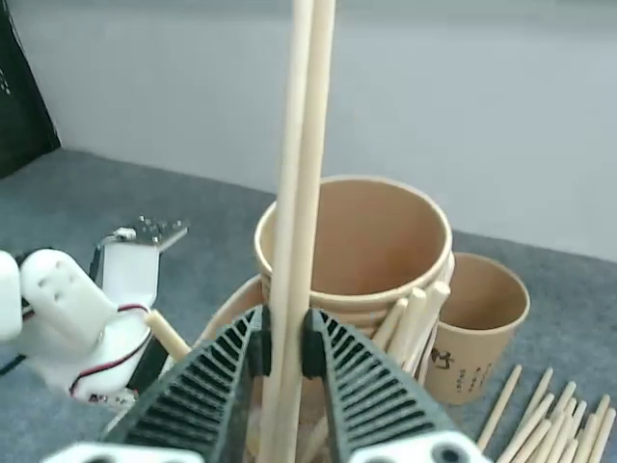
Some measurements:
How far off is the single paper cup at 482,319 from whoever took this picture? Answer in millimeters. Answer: That's 322 mm.
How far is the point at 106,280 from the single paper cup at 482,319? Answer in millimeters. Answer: Somewhere around 257 mm.
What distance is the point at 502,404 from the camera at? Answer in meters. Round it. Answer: Close to 0.30 m.
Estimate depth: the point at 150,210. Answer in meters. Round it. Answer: Maybe 0.53 m.
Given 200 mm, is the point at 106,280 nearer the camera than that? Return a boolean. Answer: False
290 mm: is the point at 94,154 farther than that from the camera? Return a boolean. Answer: True
